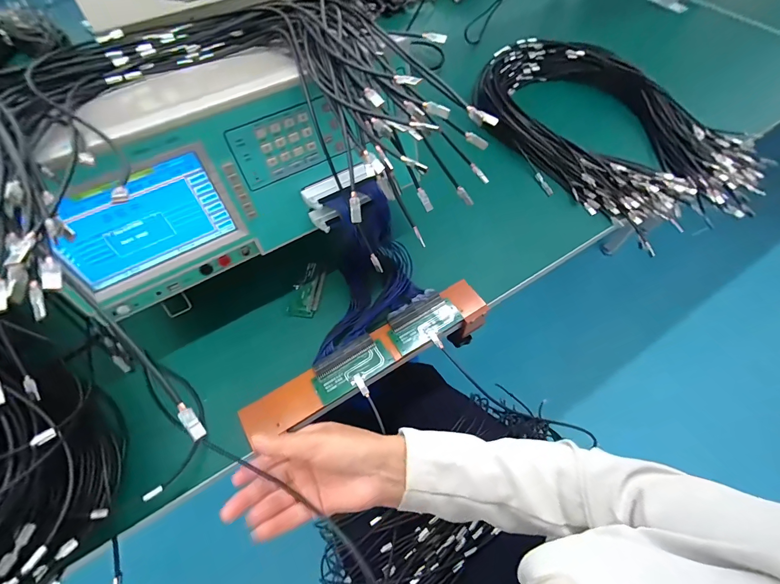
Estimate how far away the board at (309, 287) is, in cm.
50.9
